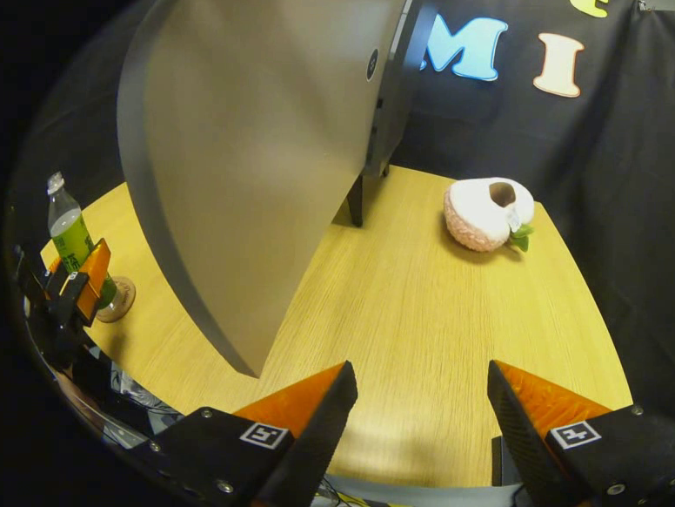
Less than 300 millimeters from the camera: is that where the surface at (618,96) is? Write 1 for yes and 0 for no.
0

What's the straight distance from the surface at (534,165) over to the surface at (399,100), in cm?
Approx. 55.5 centimeters

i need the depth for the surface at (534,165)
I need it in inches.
Approx. 24.7 inches

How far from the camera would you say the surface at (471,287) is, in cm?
Approx. 34.5 centimeters

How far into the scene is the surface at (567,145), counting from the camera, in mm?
Approx. 555 millimeters

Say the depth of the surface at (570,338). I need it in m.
Approx. 0.253 meters

